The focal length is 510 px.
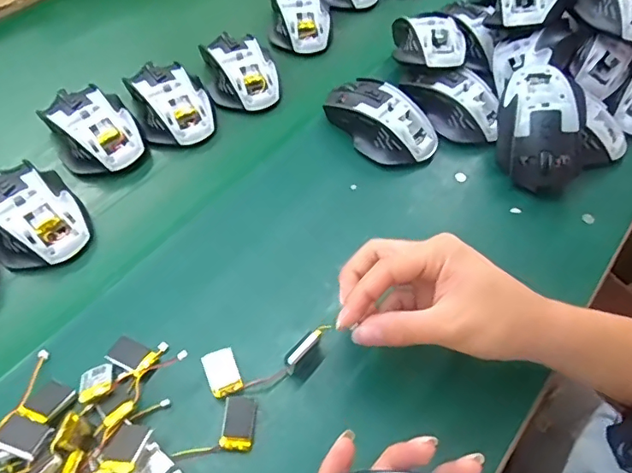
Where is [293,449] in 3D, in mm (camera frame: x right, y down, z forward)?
(-14, 141, 341)

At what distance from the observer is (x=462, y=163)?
480 millimetres

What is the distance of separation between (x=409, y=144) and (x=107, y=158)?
0.897 feet

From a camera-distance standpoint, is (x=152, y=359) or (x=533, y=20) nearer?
(x=152, y=359)

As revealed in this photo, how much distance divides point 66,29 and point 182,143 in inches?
14.99

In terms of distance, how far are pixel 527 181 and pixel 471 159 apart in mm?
56

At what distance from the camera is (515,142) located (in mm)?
449

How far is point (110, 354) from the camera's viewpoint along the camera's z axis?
1.201 ft

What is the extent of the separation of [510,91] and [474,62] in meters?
0.102

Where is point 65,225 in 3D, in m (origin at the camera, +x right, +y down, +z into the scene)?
(-0.203, -0.009, 0.427)

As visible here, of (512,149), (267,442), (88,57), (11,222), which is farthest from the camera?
(88,57)

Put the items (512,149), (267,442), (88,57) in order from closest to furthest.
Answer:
(267,442)
(512,149)
(88,57)

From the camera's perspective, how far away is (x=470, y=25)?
54.9 cm

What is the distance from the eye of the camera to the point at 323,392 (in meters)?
0.363

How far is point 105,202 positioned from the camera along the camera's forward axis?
1.537 ft

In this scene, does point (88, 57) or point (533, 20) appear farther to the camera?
point (88, 57)

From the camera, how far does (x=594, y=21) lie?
484 mm

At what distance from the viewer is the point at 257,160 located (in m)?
0.497

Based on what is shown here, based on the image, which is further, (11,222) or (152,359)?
(11,222)

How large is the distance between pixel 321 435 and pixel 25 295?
255 mm

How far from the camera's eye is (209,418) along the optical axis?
0.349 metres

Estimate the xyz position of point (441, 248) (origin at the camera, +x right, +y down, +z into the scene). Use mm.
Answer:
(80, 8, 322)

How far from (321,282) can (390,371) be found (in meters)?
0.087
